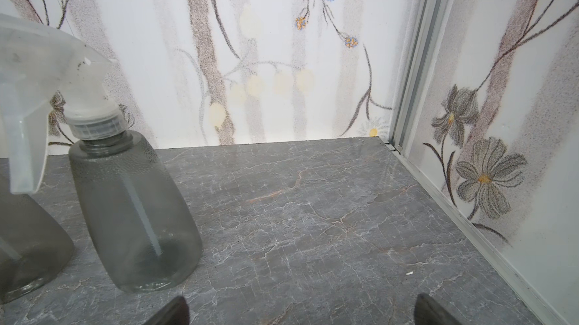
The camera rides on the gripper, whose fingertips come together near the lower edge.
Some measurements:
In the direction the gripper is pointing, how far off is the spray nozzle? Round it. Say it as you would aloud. six centimetres
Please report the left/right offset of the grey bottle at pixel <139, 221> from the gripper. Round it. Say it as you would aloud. left by thirteen centimetres
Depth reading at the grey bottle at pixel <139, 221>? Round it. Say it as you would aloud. eighteen centimetres
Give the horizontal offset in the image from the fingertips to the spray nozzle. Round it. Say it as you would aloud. left by thirteen centimetres
